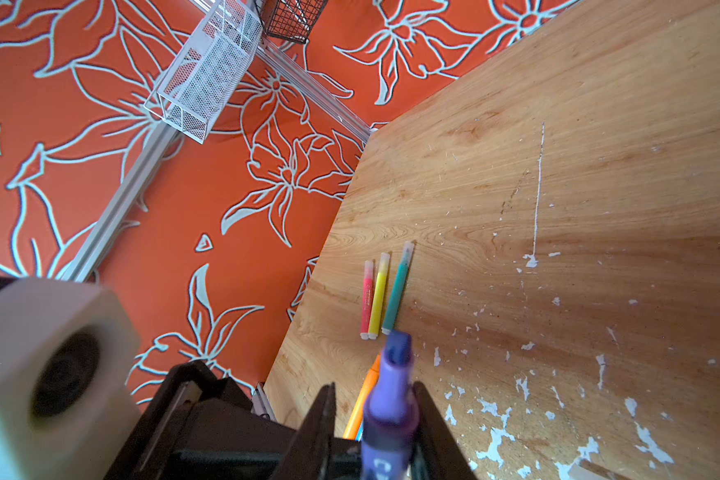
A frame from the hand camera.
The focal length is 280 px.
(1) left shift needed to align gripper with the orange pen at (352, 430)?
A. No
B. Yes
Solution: B
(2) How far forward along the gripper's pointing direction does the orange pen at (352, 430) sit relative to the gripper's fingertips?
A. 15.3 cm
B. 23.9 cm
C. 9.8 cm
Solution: A
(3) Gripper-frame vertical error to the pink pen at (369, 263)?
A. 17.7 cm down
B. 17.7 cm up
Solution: A
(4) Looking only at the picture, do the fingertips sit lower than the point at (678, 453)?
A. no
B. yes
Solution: A
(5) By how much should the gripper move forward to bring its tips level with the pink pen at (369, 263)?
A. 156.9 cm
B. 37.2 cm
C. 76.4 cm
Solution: B
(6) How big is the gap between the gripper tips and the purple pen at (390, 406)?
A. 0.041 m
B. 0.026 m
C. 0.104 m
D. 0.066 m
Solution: B
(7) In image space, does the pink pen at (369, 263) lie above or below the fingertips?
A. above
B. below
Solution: A
